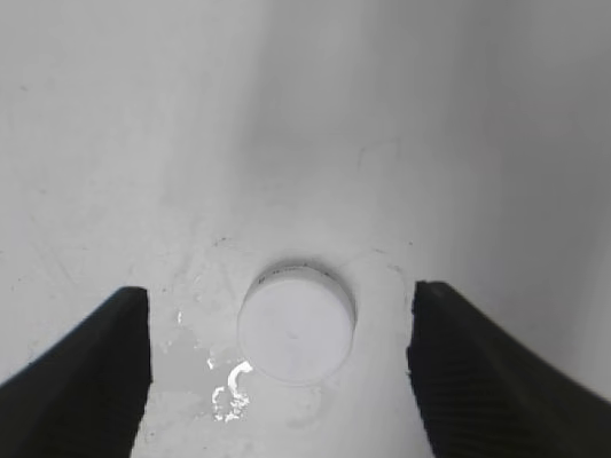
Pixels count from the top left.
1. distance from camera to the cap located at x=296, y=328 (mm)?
I'd say 180 mm.
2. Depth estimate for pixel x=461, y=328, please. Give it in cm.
It's about 9.8 cm away.
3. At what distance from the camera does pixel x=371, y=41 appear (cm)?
Looks like 17.3 cm.
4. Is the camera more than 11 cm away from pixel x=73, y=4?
yes
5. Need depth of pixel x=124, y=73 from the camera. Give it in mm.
It's 183 mm away.
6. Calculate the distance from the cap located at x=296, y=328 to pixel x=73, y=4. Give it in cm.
Close to 12.6 cm.
